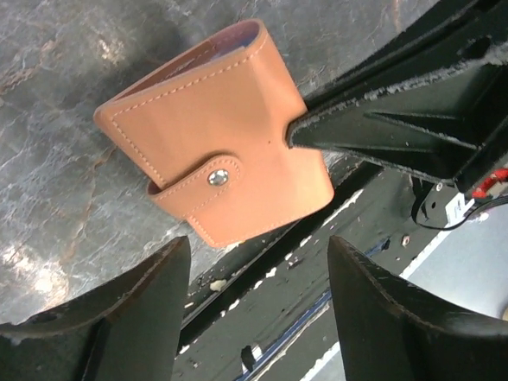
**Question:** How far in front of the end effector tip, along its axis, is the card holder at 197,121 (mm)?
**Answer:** approximately 36 mm

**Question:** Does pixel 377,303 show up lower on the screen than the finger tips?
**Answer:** yes

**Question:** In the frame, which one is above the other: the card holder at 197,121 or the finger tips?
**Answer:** the card holder at 197,121

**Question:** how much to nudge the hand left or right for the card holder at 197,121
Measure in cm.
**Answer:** left by 2.4 cm

